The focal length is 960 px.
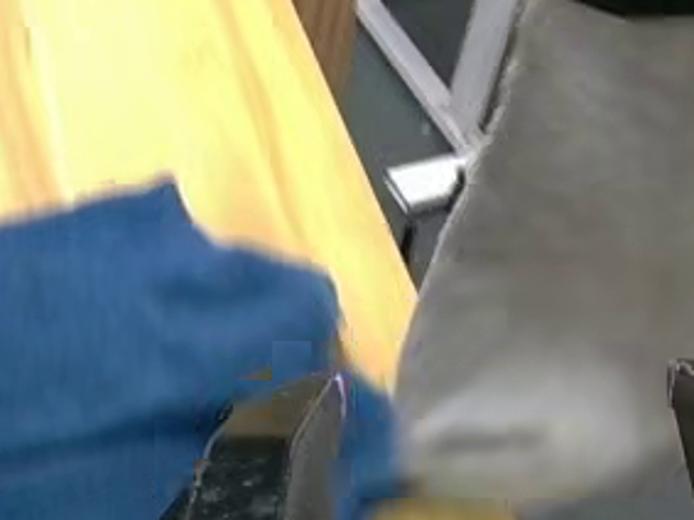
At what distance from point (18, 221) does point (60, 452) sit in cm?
7.9

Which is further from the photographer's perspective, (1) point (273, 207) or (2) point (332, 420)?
(1) point (273, 207)

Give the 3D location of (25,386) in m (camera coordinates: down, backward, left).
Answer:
(0.033, -0.258, 0.084)

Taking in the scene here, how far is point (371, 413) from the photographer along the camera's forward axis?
26.3 centimetres

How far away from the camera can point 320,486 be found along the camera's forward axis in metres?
0.086

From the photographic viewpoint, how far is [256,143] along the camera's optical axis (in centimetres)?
34.3

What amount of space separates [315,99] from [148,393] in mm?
147

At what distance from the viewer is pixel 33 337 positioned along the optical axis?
0.879 ft

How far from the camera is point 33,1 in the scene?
0.371 meters

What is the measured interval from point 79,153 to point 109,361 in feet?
0.289

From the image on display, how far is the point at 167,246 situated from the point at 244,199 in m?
0.036

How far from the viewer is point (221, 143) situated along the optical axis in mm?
340

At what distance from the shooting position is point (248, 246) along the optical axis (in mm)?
300

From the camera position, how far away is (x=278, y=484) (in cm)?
7.3

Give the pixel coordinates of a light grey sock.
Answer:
[648, 253]

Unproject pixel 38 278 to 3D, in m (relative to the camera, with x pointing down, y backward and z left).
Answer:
(0.006, -0.281, 0.088)
